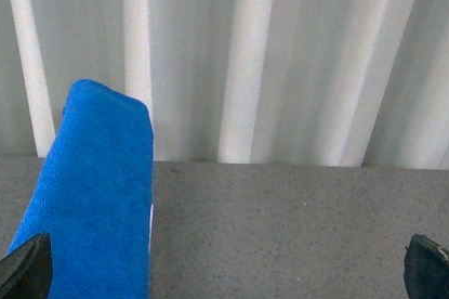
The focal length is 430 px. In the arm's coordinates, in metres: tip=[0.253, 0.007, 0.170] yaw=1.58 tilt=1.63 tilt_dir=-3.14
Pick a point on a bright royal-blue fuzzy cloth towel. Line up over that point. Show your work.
Bright royal-blue fuzzy cloth towel: pixel (92, 195)
Spot straight below the gripper: below the picture
Offset right in the picture ~ -0.076 m
Offset up in the picture ~ 0.206 m
Picture right, in the arm's axes = (cos(yaw), sin(yaw)) = (cos(1.58), sin(1.58)) = (-0.009, 1.000)
Picture up, in the arm's axes = (-sin(yaw), cos(yaw)) = (-1.000, -0.009)
Move = offset right * picture right + offset up * picture up = -0.076 * (-0.009, 1.000) + 0.206 * (-1.000, -0.009) = (-0.205, -0.078) m
New position = tip + move = (0.253, 0.007) + (-0.205, -0.078) = (0.048, -0.071) m
Distance to move = sqrt((-0.205)**2 + (-0.078)**2) = 0.219 m
Already lined up (within 0.02 m)? 0.219 >= 0.02, so no
